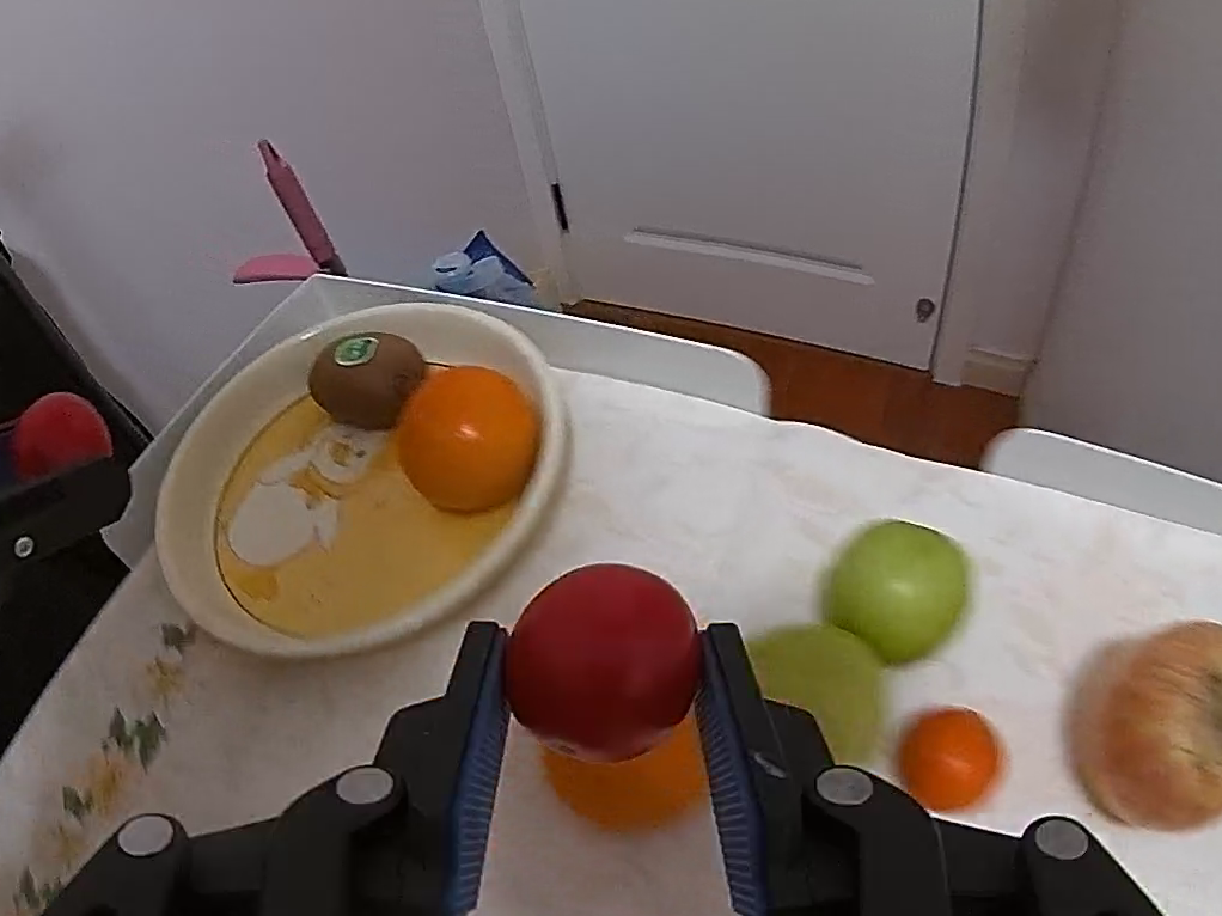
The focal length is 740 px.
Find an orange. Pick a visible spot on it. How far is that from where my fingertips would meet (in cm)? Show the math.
Where the fingertips would meet: pixel (602, 663), depth ≈ 12.9 cm
Orange: pixel (471, 426), depth ≈ 28.3 cm
Ahead = object depth - fingertip depth = 28.3 - 12.9 = 15.4 cm
Right of the fingertips ≈ -5.0 cm
Down from the fingertips ≈ -5.0 cm
Distance = sqrt(ahead^2 + right^2 + down^2) = sqrt(15.4^2 + (-5.0)^2 + (-5.0)^2) = 16.9 cm
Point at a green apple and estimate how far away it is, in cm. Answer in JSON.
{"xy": [896, 582], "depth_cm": 21.7}
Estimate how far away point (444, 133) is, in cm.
110.2
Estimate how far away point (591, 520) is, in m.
0.306
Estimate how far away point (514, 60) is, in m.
1.140
